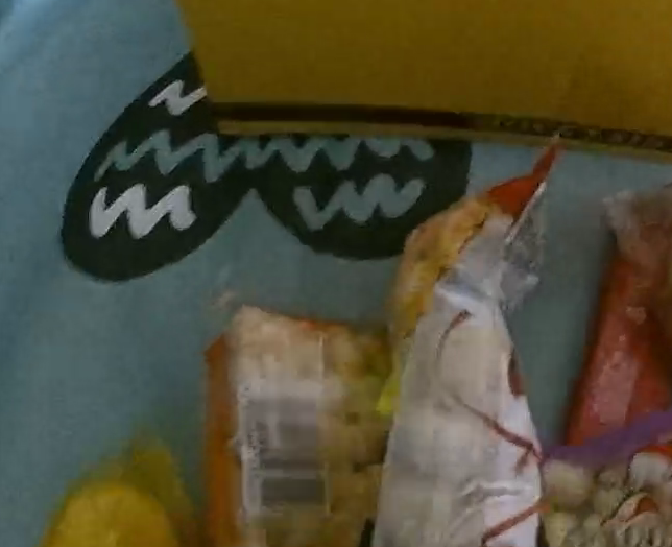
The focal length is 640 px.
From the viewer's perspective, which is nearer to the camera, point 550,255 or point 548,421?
point 548,421

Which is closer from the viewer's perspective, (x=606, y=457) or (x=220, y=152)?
(x=606, y=457)

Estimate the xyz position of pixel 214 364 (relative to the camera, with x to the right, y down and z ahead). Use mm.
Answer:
(-31, 22, 162)

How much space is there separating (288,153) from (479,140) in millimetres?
66

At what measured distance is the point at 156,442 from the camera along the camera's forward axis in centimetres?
18.3

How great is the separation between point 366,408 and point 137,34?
0.687 ft

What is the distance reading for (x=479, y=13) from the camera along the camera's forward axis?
164 mm

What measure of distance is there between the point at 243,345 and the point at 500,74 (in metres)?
0.11

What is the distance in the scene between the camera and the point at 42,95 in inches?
10.23

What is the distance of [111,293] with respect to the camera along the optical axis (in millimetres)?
208

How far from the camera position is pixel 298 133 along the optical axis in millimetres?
228

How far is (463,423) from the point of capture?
0.317 ft

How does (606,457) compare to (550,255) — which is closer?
(606,457)

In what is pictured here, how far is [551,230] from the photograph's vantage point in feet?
0.66

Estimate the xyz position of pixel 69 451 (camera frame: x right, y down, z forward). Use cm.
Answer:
(-8.6, 5.2, 18.4)

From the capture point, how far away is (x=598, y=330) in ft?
0.57

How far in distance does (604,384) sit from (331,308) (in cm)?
8.4

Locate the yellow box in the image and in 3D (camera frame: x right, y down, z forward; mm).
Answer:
(586, 14), at (64, -74, 156)
